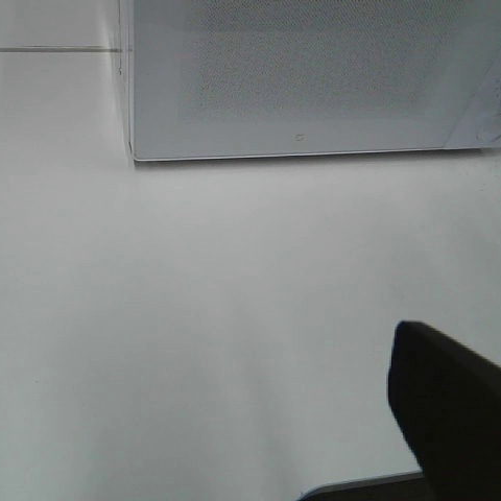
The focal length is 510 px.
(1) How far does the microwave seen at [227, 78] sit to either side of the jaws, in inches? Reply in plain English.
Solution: To line the gripper up with the microwave seen at [227, 78], it needs to move 1.5 inches to the right.
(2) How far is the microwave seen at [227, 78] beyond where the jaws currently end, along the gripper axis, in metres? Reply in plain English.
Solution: In the pointing direction, the distance still to close between the jaws and the microwave seen at [227, 78] is 0.376 metres.
